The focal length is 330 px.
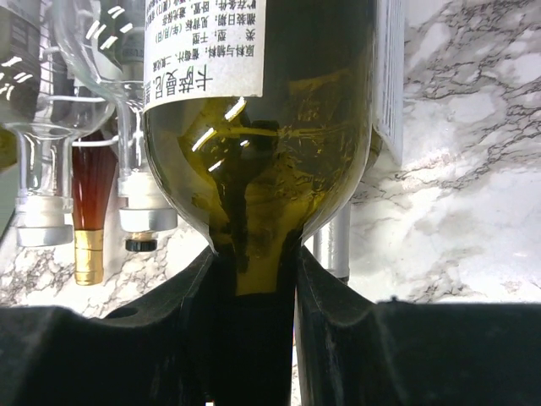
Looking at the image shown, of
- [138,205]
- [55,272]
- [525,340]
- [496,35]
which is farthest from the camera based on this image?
[55,272]

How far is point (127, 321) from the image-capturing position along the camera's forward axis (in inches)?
2.52

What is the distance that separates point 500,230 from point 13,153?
396 mm

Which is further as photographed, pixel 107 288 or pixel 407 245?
pixel 107 288

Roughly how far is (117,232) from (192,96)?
0.371 m

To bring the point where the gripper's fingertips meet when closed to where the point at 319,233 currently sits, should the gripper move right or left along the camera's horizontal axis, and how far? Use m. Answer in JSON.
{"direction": "right", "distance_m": 0.041}

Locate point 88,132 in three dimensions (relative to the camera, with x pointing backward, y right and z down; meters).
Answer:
(-0.241, -0.135, -0.053)

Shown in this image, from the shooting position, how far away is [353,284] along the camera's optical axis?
0.964ft

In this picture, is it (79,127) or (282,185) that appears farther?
(79,127)

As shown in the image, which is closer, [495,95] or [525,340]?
[525,340]

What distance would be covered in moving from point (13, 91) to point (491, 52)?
1.121ft

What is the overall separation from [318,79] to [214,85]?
0.026 metres

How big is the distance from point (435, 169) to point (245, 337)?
0.741 feet

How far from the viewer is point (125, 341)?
51 mm

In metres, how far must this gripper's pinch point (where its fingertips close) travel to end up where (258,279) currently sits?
0.044

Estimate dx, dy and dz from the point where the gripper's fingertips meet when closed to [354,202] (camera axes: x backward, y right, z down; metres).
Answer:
(-0.145, 0.078, -0.022)

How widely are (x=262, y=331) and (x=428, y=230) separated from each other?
20.9 centimetres

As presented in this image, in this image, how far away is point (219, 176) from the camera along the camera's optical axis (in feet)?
0.282

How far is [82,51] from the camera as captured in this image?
18.4 cm

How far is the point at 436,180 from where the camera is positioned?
269 millimetres

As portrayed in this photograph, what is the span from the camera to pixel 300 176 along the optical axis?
88 millimetres

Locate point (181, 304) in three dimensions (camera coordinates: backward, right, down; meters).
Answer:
(-0.081, -0.022, 0.024)

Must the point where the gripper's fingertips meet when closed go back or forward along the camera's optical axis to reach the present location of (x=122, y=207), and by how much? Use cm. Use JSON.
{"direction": "forward", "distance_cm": 4.0}

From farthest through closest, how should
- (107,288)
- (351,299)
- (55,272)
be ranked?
(55,272)
(107,288)
(351,299)

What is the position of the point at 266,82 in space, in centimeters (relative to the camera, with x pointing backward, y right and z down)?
(-7.8, -0.2, -2.9)

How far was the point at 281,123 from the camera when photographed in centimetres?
8.2

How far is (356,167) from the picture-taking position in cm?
10.0
